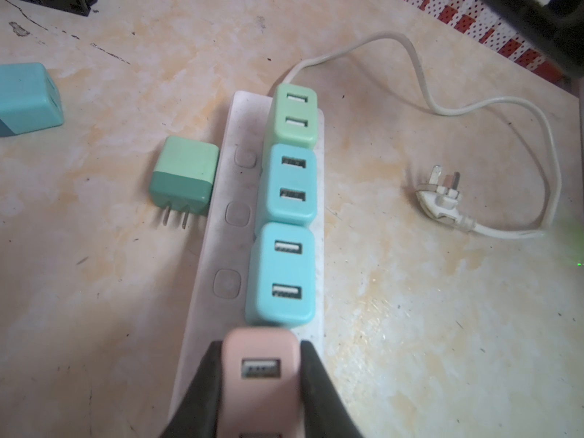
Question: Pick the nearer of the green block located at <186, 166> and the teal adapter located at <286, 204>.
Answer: teal adapter

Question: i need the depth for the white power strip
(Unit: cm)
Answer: 13.5

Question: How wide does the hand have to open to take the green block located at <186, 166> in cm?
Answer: 4.0

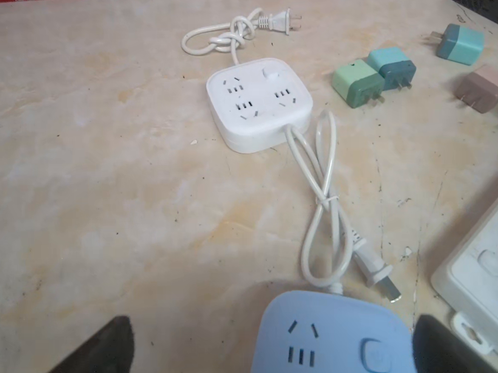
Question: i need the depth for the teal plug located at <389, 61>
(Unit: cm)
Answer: 33.5

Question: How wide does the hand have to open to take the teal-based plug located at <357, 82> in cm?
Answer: 4.6

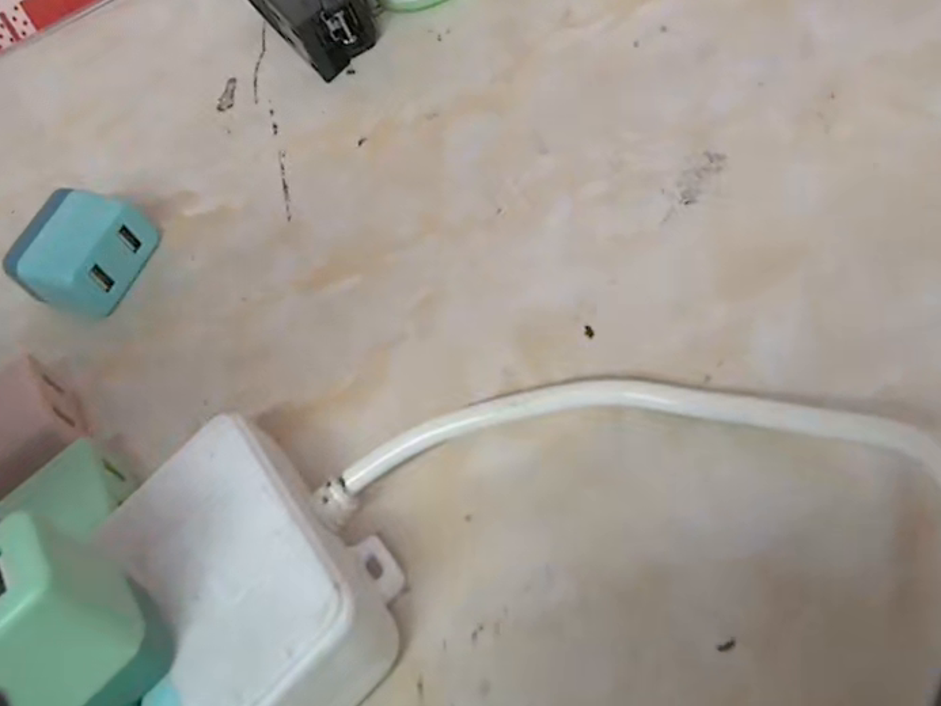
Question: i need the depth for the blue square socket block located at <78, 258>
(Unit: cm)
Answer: 34.4

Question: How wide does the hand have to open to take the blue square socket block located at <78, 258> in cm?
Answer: 4.8

